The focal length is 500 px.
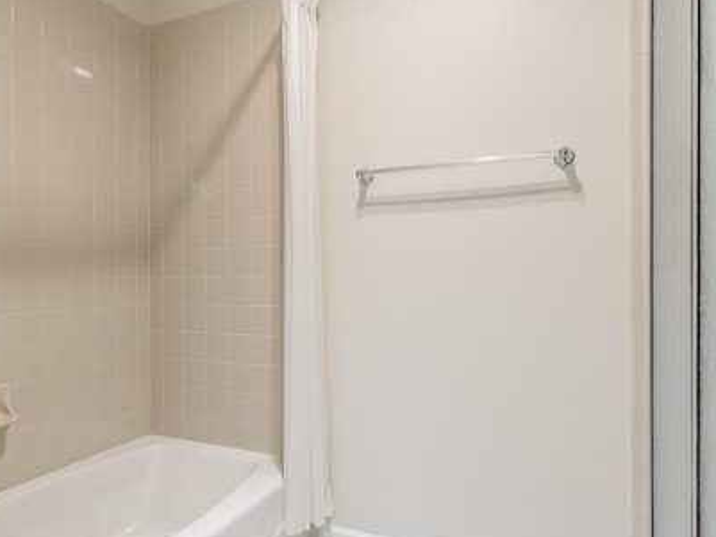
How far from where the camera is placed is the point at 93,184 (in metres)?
1.76

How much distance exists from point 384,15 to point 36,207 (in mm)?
1335

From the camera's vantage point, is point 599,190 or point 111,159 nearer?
point 599,190

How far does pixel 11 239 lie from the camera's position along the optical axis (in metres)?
1.45

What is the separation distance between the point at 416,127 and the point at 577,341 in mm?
813

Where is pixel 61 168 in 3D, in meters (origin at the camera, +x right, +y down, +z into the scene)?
(-1.04, -0.35, 1.62)

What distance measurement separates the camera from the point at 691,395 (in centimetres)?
98

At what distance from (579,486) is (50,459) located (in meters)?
1.68

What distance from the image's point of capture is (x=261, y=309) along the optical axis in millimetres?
1850

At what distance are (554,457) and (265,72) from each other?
1.61 meters

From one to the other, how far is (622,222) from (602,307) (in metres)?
0.24

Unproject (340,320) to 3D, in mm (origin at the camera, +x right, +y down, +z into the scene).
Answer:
(-73, 183, 1754)

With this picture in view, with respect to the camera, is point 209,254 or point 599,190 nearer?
point 599,190

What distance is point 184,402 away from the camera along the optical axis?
1.96 meters

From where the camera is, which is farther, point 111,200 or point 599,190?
point 111,200

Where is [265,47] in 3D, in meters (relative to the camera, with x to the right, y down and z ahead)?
(-0.36, -0.83, 1.85)

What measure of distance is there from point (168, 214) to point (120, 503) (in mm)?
1125

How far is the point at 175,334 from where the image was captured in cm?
198

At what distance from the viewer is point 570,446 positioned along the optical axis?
1.53 m

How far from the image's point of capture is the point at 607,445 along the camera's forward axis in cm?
150

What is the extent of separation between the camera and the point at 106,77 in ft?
5.94
